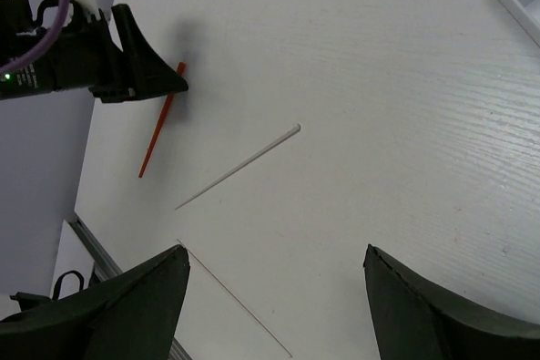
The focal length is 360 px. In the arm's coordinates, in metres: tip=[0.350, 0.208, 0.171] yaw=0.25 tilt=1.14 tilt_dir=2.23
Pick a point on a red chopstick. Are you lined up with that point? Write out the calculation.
Red chopstick: at (180, 68)
Going straight down, the gripper lands at: (419, 251)
Error right in the picture ~ -0.317 m
Error up in the picture ~ 0.244 m
Picture right, in the arm's axes = (cos(yaw), sin(yaw)) = (cos(0.25), sin(0.25)) = (0.969, 0.247)
Picture up, in the arm's axes = (-sin(yaw), cos(yaw)) = (-0.247, 0.969)
Move = error right * picture right + error up * picture up = -0.317 * (0.969, 0.247) + 0.244 * (-0.247, 0.969) = (-0.367, 0.158) m
Target = tip + move = (0.350, 0.208) + (-0.367, 0.158) = (-0.017, 0.366) m
Length of the move = sqrt((-0.367)**2 + 0.158**2) = 0.400 m
Lined up (within 0.02 m)? 0.400 >= 0.02, so no
